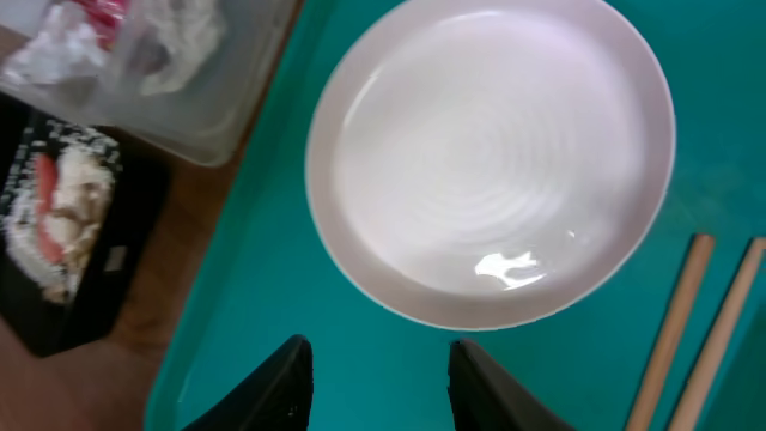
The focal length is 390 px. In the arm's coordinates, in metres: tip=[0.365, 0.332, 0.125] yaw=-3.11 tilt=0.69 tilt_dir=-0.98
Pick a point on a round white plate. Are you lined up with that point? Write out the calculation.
Round white plate: at (491, 156)
Going straight down, the gripper lands at: (467, 312)
Gap right in the image ~ 0.013 m
Gap up in the image ~ 0.082 m
Image right, in the arm's axes = (cos(yaw), sin(yaw)) = (cos(-3.11), sin(-3.11)) = (-1.000, -0.032)
Image up, in the arm's axes = (-sin(yaw), cos(yaw)) = (0.032, -1.000)
Move = gap right * image right + gap up * image up = 0.013 * (-1.000, -0.032) + 0.082 * (0.032, -1.000) = (-0.010, -0.082) m
New position = tip + move = (0.365, 0.332) + (-0.010, -0.082) = (0.355, 0.250) m
Length of the move = sqrt((-0.010)**2 + (-0.082)**2) = 0.083 m
Lined up (within 0.02 m)? 0.083 >= 0.02, so no
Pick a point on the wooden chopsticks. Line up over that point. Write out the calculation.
Wooden chopsticks: at (676, 321)
Going straight down, the gripper lands at: (467, 312)
Gap right in the image ~ 0.089 m
Gap up in the image ~ -0.001 m
Image right, in the arm's axes = (cos(yaw), sin(yaw)) = (cos(-3.11), sin(-3.11)) = (-1.000, -0.032)
Image up, in the arm's axes = (-sin(yaw), cos(yaw)) = (0.032, -1.000)
Move = gap right * image right + gap up * image up = 0.089 * (-1.000, -0.032) + (-0.001) * (0.032, -1.000) = (-0.089, -0.002) m
New position = tip + move = (0.365, 0.332) + (-0.089, -0.002) = (0.276, 0.330) m
Length of the move = sqrt((-0.089)**2 + (-0.002)**2) = 0.089 m
Lined up already (within 0.02 m)? 0.089 >= 0.02, so no
